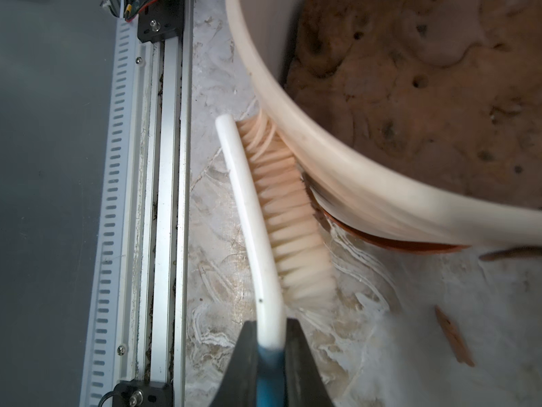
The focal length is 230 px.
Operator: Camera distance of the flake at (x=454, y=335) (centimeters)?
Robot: Roughly 19.2 centimeters from the viewpoint.
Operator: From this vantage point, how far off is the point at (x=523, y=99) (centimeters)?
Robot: About 10.9 centimeters from the camera.
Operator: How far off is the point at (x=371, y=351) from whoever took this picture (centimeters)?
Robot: It's roughly 20.6 centimeters from the lens.
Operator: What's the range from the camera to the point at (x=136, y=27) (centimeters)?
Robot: Roughly 34.2 centimeters.
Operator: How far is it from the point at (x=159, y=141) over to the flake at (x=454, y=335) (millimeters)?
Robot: That's roughly 375 millimeters.
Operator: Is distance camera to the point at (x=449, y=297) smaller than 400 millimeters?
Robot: Yes.
